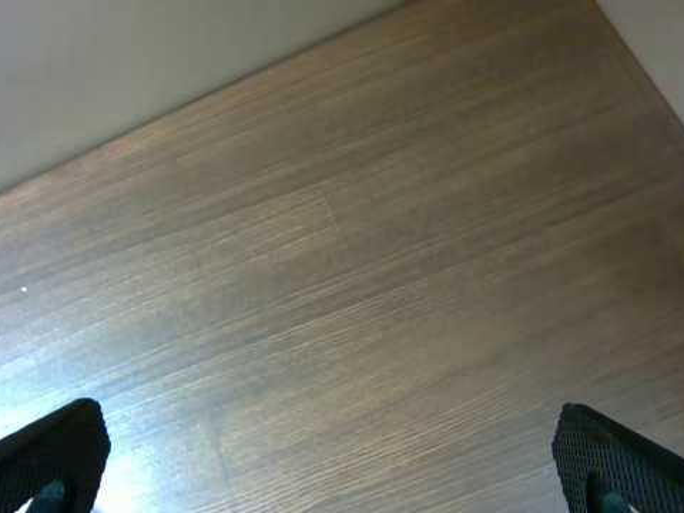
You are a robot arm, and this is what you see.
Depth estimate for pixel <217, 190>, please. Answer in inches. 17.1 inches
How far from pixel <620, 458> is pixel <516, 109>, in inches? 16.0 inches
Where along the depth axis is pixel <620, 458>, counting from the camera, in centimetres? 7.5 centimetres
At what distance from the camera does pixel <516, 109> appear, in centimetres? 42.7 centimetres
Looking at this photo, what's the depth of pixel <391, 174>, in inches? 16.7 inches
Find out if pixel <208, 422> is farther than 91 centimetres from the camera no
